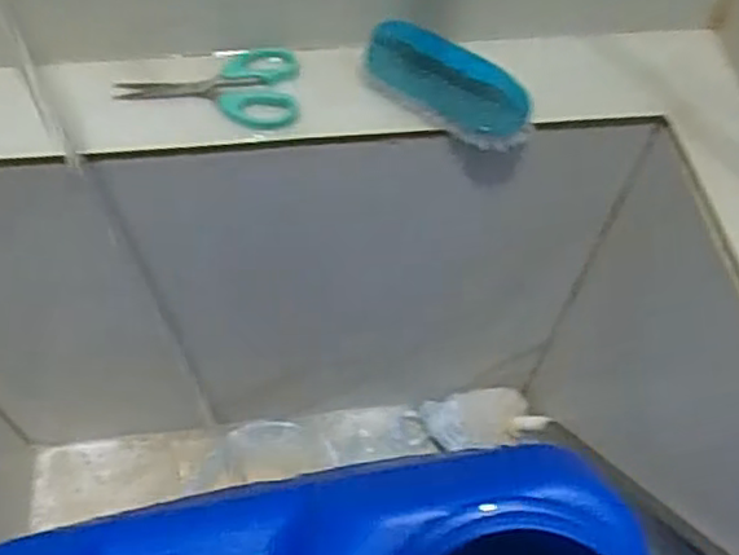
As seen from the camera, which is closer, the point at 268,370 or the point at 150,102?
the point at 150,102

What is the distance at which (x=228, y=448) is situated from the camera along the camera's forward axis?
0.842 metres

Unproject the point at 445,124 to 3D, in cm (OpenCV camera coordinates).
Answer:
(5.1, -10.2, 55.1)

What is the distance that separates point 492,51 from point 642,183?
0.497 ft

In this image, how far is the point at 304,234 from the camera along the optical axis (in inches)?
29.11

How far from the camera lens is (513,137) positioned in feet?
1.803

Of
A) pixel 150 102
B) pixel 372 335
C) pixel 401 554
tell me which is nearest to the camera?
pixel 401 554

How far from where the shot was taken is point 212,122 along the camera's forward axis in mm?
546

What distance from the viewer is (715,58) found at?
59.2cm

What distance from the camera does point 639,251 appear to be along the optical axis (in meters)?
0.637

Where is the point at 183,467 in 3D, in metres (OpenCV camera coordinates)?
(-0.186, 0.191, 0.829)

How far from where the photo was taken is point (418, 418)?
0.873 metres

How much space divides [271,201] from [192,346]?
14.9 cm

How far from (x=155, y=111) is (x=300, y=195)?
18.8 cm

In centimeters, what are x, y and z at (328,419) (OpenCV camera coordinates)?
(-4.3, 15.0, 86.4)

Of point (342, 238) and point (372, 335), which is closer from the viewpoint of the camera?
point (342, 238)

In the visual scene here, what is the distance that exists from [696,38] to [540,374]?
37.7cm

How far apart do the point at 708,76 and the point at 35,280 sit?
52.1cm

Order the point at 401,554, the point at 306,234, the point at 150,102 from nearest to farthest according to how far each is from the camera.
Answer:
the point at 401,554 → the point at 150,102 → the point at 306,234

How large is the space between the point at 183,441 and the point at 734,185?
570 millimetres

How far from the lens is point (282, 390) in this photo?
0.832 metres

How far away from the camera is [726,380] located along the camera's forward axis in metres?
0.548

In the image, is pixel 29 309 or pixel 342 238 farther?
pixel 342 238
